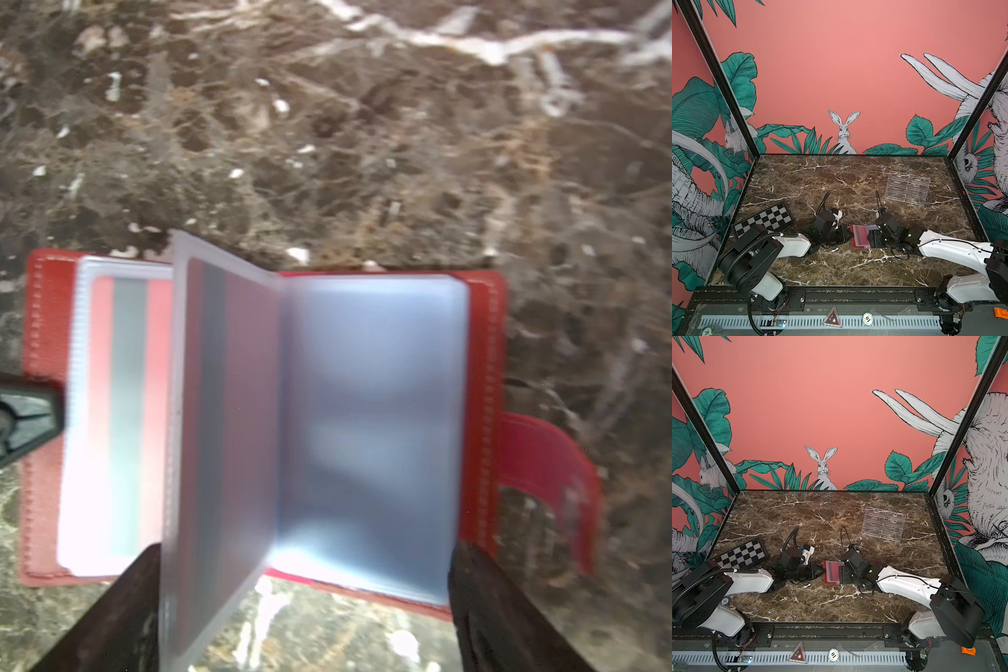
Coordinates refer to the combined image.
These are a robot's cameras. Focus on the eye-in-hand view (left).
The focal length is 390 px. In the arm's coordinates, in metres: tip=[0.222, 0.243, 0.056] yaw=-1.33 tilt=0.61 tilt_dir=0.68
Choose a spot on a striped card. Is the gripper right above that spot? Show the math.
Striped card: at (125, 416)
Where the gripper would land: (337, 510)
Gap right in the picture ≈ -0.067 m
Gap up in the picture ≈ 0.030 m
Picture right, in the arm's axes = (cos(yaw), sin(yaw)) = (cos(-1.33), sin(-1.33)) = (0.238, -0.971)
Picture up, in the arm's axes = (-sin(yaw), cos(yaw)) = (0.971, 0.238)
Move = gap right · picture right + gap up · picture up = -0.067 · (0.238, -0.971) + 0.030 · (0.971, 0.238) = (0.013, 0.072) m
Goal = tip + move = (0.222, 0.243) + (0.013, 0.072) = (0.235, 0.315) m
Length of the move = √(0.013² + 0.072²) = 0.073 m
Lined up (within 0.02 m)? 0.073 ≥ 0.02, so no
